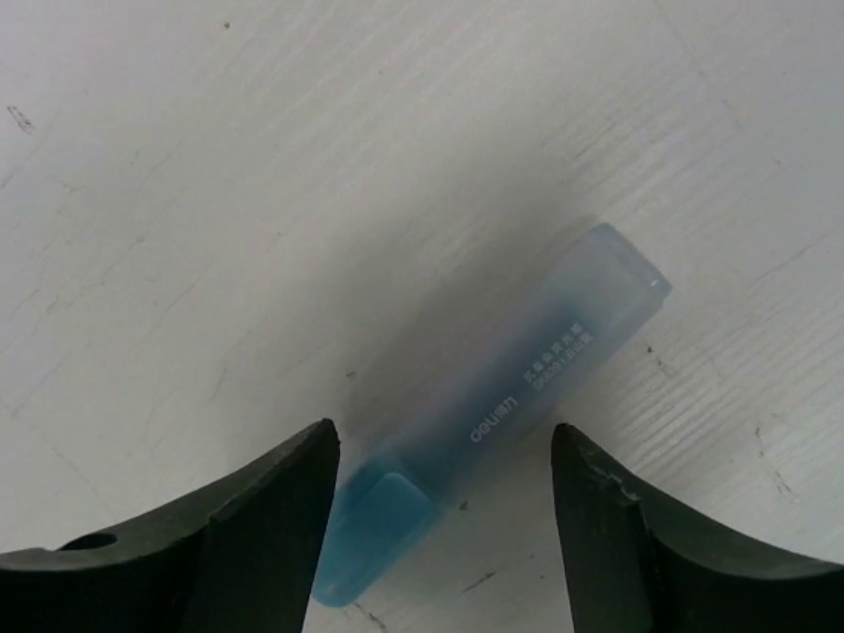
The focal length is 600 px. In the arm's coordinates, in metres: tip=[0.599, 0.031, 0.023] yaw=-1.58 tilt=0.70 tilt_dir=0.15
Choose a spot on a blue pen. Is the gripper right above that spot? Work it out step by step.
Blue pen: at (604, 289)
Going straight down, the gripper lands at: (442, 439)
Offset right in the picture ≈ 0.038 m
Offset up in the picture ≈ 0.037 m
Picture right, in the arm's axes = (cos(yaw), sin(yaw)) = (cos(-1.58), sin(-1.58)) = (-0.009, -1.000)
Picture up, in the arm's axes = (-sin(yaw), cos(yaw)) = (1.000, -0.009)
Move = offset right · picture right + offset up · picture up = 0.038 · (-0.009, -1.000) + 0.037 · (1.000, -0.009) = (0.037, -0.038) m
Goal = tip + move = (0.599, 0.031) + (0.037, -0.038) = (0.636, -0.007) m
Distance to move = √(0.037² + (-0.038)²) = 0.053 m
Lined up (within 0.02 m)? 0.053 ≥ 0.02, so no
